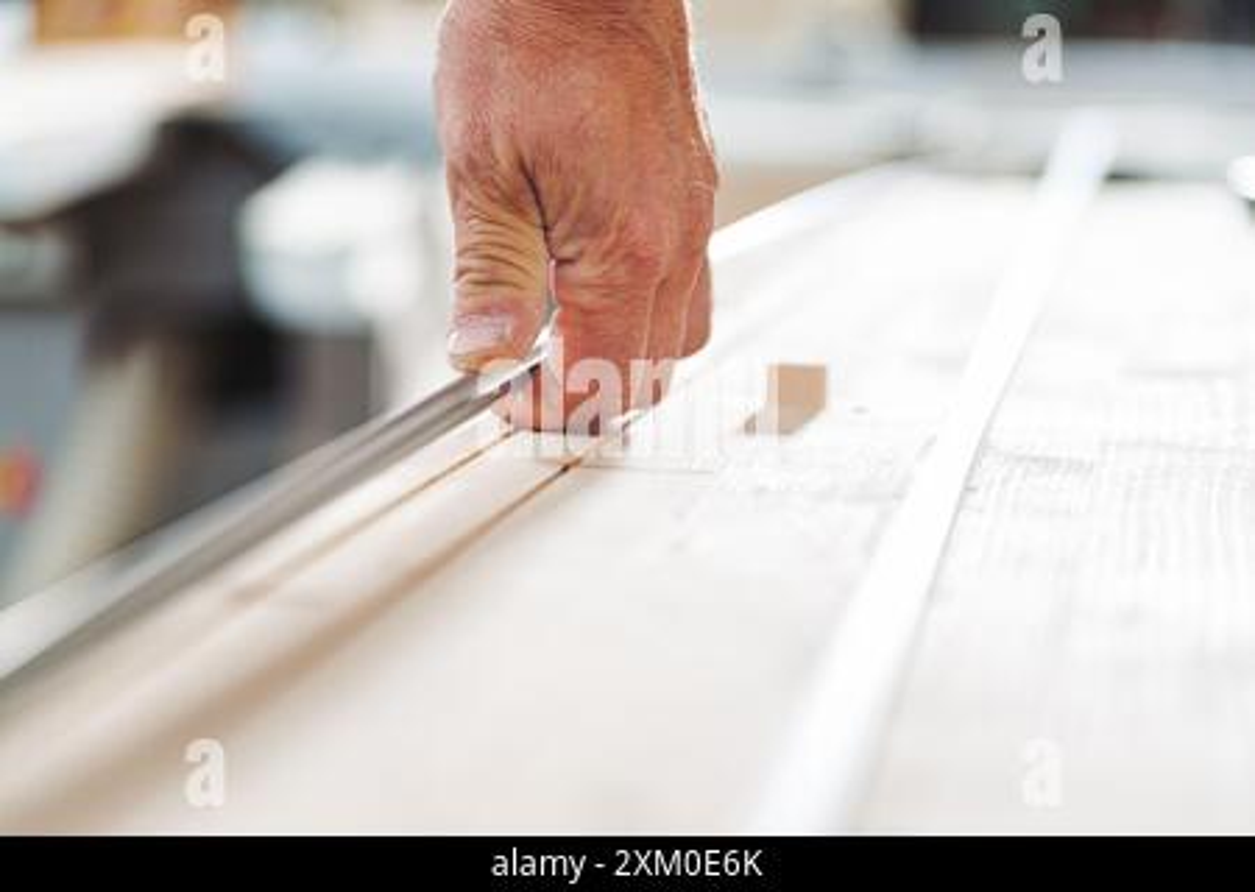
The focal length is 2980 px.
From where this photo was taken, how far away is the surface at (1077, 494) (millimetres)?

894 mm

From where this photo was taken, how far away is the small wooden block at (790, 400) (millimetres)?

1006 mm

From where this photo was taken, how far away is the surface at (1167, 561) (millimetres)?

835 mm

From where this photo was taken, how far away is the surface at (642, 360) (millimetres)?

962 mm

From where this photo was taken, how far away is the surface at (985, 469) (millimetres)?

920 mm

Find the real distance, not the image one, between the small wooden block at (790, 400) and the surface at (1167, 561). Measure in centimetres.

20.2 cm

